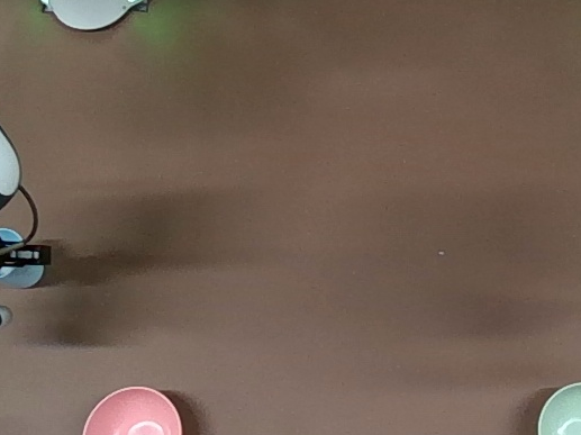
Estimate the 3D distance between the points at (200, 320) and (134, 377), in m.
0.122
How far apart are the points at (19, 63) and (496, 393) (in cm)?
96.1
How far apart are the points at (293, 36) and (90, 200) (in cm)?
43.3
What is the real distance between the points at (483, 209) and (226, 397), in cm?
47.6
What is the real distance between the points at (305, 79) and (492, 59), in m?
0.315
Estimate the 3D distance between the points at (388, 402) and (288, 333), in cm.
17.9
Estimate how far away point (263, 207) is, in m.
1.159
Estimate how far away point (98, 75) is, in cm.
125.3
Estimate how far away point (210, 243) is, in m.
1.140
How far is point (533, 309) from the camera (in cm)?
109.3
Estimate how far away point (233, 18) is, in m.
1.280
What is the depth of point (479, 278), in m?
1.108
